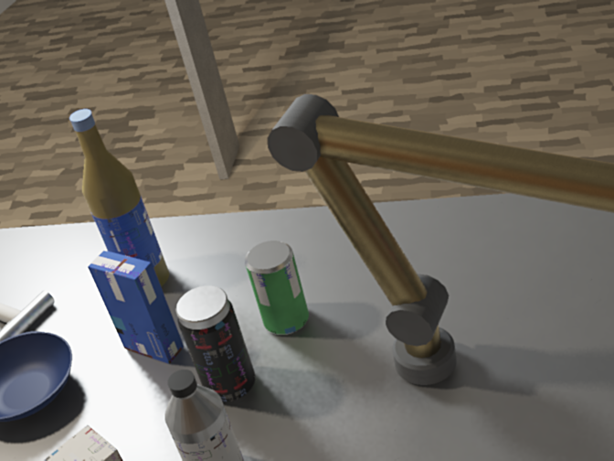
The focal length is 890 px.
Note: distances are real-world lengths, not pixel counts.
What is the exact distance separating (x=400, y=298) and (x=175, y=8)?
1.777 metres

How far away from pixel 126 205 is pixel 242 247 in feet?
0.715

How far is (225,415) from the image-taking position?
3.298 ft

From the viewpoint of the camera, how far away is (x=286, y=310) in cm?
120.5

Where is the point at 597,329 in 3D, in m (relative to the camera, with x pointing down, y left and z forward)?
(0.126, -0.367, 1.138)

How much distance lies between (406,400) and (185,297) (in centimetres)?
30.1

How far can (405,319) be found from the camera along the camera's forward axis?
3.478 feet

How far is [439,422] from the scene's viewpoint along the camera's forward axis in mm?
1071

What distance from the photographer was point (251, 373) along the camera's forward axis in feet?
3.805

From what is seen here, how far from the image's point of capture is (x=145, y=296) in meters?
1.162

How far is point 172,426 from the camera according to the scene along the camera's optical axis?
3.224 ft

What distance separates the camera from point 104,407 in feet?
3.916

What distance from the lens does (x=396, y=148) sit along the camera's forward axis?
3.003ft

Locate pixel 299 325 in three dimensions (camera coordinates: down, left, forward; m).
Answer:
(0.130, 0.011, 1.230)

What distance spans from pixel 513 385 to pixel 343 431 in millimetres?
215

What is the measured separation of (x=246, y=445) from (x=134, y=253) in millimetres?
365

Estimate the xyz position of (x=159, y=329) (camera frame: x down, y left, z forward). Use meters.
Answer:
(0.134, 0.199, 1.200)
